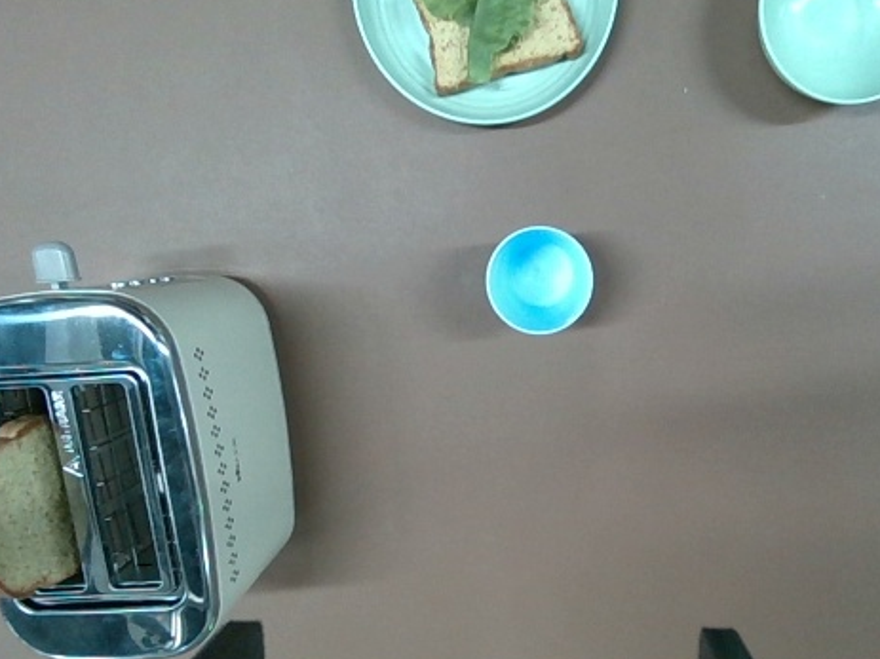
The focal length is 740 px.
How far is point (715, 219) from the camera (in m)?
0.60
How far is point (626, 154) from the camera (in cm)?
58.9
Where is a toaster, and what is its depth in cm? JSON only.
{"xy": [153, 380], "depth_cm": 45.2}
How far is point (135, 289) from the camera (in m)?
0.47
